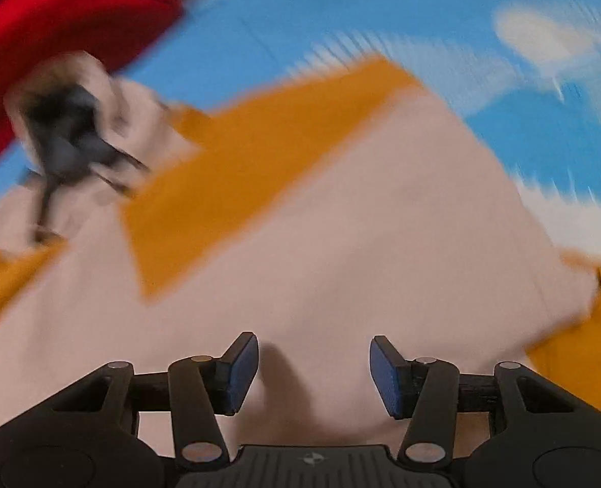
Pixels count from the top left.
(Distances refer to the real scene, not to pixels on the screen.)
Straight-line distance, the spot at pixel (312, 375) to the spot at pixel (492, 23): 42.6cm.
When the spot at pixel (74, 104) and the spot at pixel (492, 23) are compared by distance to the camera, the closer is the spot at pixel (492, 23).
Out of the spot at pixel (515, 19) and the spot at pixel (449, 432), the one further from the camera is the spot at pixel (515, 19).
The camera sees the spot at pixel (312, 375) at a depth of 16.6cm.
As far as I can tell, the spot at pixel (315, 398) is 16.0cm from the camera.
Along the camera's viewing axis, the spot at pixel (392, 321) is 16.7cm out.
